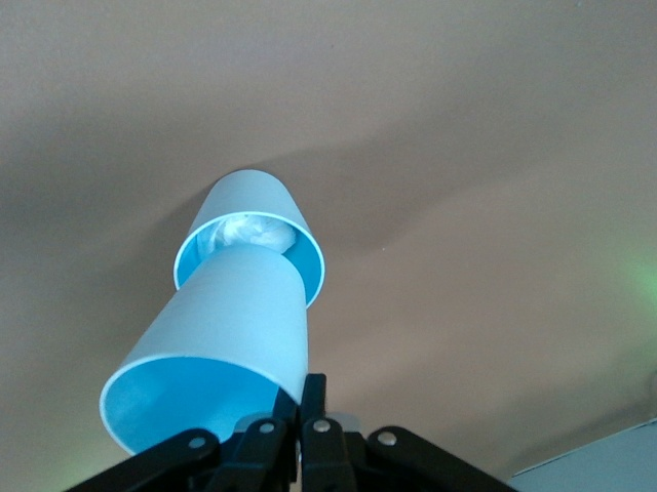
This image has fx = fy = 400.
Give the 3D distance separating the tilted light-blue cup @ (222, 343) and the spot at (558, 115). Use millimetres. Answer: It comes to 276 mm.
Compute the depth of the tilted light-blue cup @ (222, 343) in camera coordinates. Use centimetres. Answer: It's about 13.1 cm away.
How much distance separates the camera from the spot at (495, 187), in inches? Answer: The spot at (495, 187) sits about 11.9 in away.
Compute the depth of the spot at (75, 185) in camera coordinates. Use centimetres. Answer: It's roughly 24.6 cm from the lens.
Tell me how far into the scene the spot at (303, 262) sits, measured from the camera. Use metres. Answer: The camera is 0.231 m from the spot at (303, 262).
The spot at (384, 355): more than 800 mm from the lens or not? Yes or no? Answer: No.
